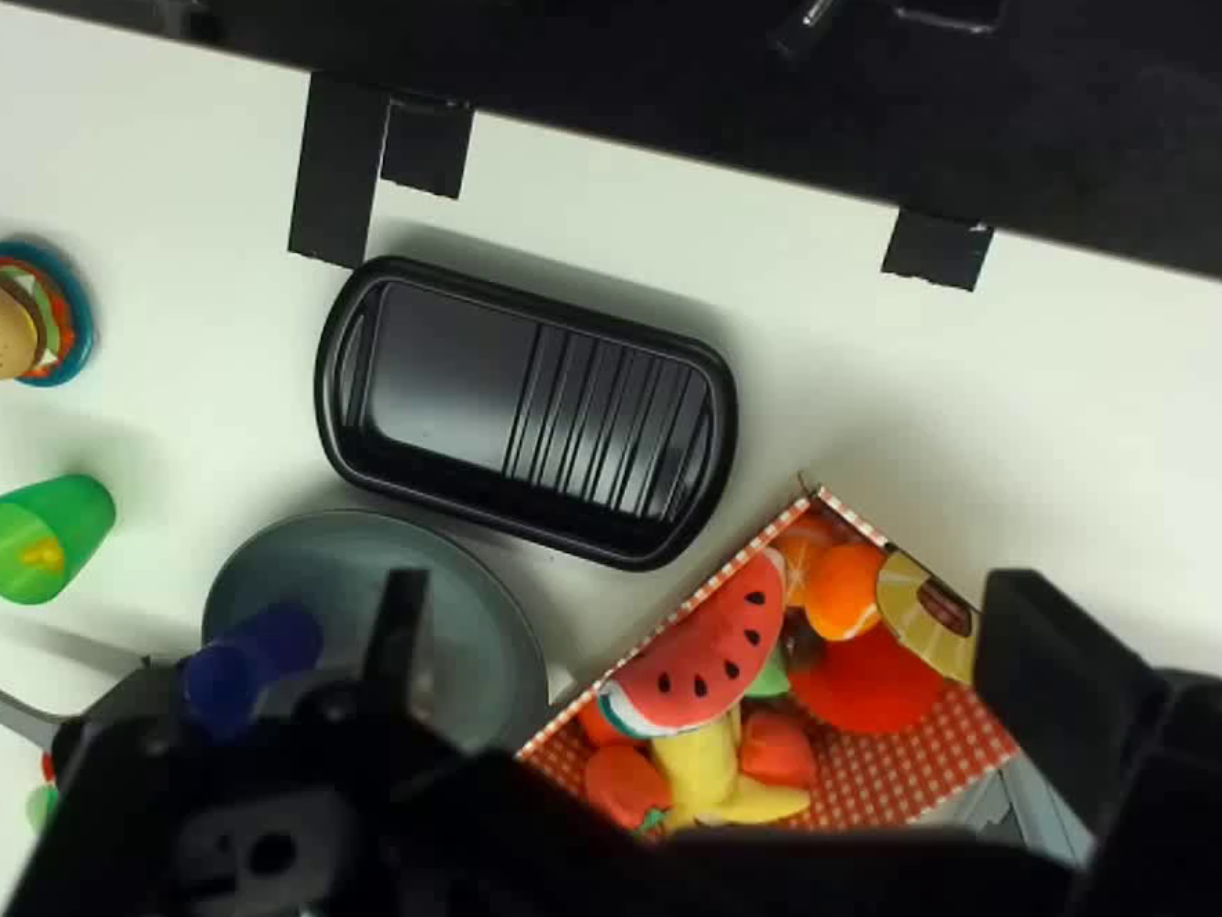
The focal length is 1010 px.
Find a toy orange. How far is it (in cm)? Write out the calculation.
Location: (841, 578)
Opposite edges: (838, 641), (849, 544)
Size in pixels = sqrt((849 - 838)**2 + (641 - 544)**2) = 98 px
Actual size ~ 5.3 cm
Depth = focal length * actual size / size in pixels = 1010 * 5.3 / 98 = 54.6 cm
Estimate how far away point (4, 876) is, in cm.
93.9
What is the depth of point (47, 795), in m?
0.808
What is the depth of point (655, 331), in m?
0.581
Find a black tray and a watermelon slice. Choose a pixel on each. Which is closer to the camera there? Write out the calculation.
Black tray: at (528, 412), depth ~ 64.3 cm
Watermelon slice: at (687, 675), depth ~ 52.3 cm
Depths: 52.3 < 64.3
Closer to the camera: watermelon slice
